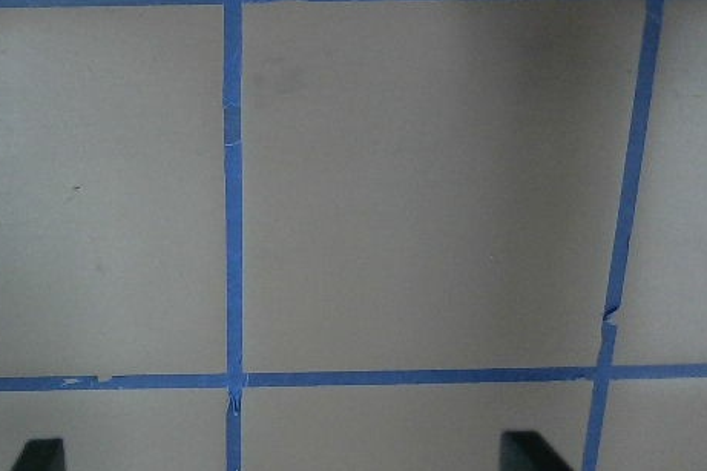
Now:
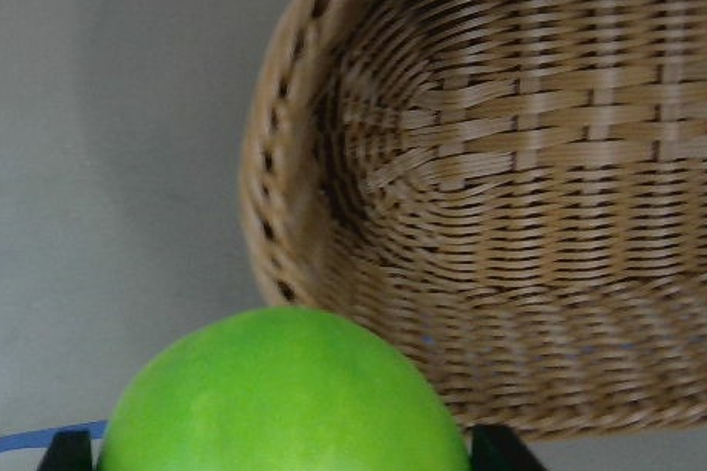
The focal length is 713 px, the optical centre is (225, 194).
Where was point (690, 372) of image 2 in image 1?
out of view
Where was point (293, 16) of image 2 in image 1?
out of view
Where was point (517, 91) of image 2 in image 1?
out of view
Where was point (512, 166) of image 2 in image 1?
out of view
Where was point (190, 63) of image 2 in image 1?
out of view
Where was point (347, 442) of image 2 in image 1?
out of view
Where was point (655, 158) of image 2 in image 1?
out of view
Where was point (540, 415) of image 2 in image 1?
out of view
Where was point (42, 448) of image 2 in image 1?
[307, 2]
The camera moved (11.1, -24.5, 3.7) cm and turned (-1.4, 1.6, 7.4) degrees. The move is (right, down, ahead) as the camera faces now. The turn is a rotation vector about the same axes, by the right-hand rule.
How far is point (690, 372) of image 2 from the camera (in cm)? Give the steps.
Same point in image 1: out of view, so can't triangulate
Estimated depth ≈ 31.6 cm
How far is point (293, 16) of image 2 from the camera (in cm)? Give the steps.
Same point in image 1: out of view, so can't triangulate
Estimated depth ≈ 24.0 cm
